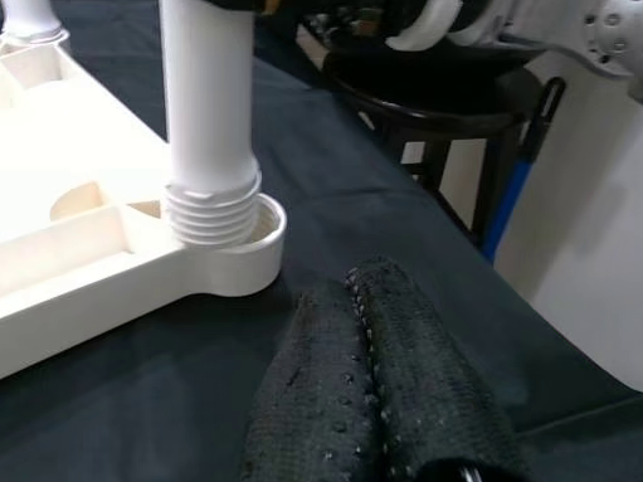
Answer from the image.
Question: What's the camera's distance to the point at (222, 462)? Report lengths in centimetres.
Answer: 21.6 centimeters

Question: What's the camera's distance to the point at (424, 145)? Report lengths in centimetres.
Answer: 94.1 centimeters

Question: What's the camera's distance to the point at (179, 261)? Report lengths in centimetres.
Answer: 27.1 centimeters

